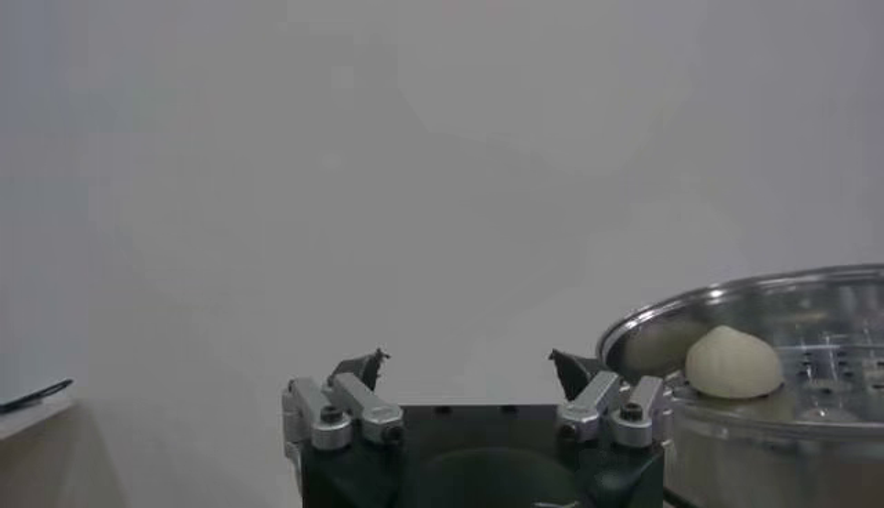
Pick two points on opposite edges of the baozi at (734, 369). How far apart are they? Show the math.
True span: about 6.1 cm
Opposite edges: (734, 329), (734, 399)
Span in the image = 399 - 329 = 70 px
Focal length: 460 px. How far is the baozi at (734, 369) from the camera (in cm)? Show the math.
Depth = focal length * true span / span in the image = 460 * 6.1 / 70 = 40.1 cm
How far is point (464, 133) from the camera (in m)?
0.60
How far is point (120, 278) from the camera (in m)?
0.63
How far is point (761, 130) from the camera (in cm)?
60.2
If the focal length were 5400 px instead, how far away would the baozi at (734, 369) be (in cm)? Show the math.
Depth = focal length * true span / span in the image = 5400 * 6.1 / 70 = 470.6 cm
